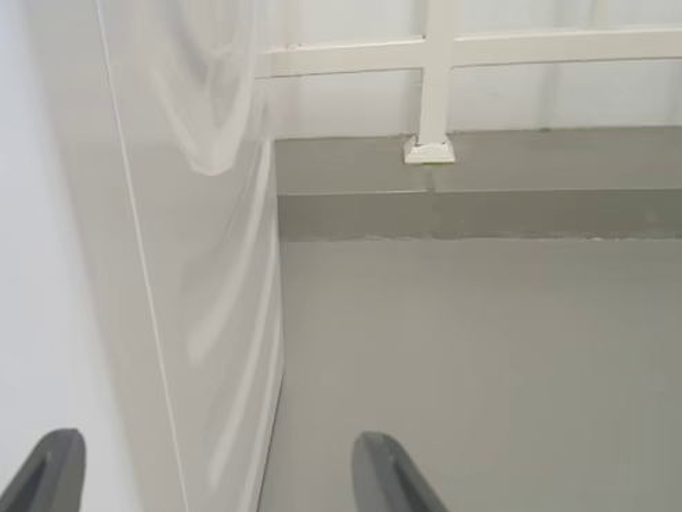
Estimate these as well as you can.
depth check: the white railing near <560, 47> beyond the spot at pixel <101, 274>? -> yes
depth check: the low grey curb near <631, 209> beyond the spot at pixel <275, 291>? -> yes
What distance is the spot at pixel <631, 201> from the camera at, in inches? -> roughly 39.4 inches
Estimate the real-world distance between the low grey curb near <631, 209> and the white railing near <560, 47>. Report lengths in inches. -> roughly 9.4 inches
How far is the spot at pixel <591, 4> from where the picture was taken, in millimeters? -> roughly 1068 millimeters
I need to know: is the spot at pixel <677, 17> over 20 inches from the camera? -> yes
